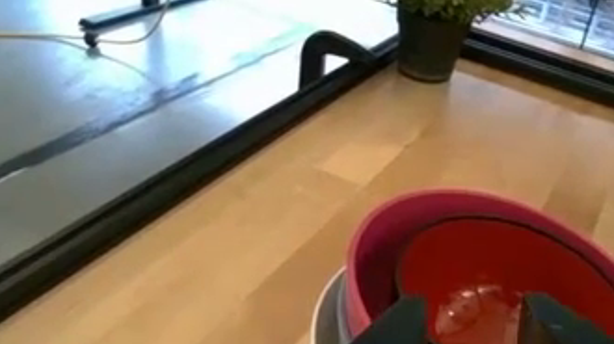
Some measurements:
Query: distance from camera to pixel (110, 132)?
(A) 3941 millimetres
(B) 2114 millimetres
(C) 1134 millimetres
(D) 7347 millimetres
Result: B
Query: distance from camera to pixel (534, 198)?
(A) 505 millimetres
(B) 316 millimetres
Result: A
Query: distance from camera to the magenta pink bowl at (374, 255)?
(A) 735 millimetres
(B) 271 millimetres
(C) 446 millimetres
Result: B
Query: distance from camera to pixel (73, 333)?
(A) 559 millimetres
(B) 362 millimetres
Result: B
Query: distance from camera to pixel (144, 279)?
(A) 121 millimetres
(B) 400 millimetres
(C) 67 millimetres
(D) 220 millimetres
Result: B
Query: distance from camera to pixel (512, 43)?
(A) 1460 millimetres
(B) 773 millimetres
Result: B
